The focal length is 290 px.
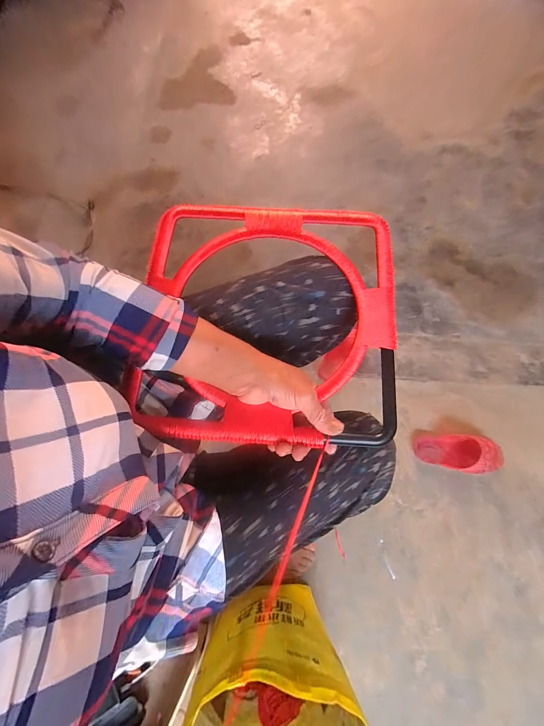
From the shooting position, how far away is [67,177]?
114.1 cm

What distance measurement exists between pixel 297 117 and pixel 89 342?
4.429 feet

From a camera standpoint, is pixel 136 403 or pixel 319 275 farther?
pixel 319 275

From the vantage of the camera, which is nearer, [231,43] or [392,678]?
[392,678]

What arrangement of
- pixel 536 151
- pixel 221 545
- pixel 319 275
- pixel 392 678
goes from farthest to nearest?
pixel 536 151 > pixel 392 678 > pixel 319 275 > pixel 221 545

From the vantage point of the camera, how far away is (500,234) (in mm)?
1043

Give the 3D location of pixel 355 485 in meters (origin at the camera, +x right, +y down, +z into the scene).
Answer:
(0.110, 0.162, 0.378)

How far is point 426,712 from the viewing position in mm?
596

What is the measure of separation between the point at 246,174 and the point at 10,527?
1235 mm

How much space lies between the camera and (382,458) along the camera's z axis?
1.310ft

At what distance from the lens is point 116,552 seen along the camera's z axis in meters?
0.222

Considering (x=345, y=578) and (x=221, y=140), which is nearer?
(x=345, y=578)

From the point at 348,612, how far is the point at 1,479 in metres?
0.765

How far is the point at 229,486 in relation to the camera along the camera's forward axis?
355mm

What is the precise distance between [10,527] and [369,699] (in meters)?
0.821

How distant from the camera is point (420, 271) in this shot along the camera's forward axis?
976 millimetres

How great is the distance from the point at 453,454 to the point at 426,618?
0.373 m

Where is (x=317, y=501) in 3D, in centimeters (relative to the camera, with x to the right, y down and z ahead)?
(5.7, 17.1, 35.4)

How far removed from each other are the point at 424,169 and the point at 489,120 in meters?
0.390

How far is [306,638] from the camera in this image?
1.600 feet

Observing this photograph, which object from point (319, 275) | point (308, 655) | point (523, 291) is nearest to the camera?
point (319, 275)

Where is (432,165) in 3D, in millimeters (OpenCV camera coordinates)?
(628, -771, 1119)

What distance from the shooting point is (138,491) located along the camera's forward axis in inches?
9.32
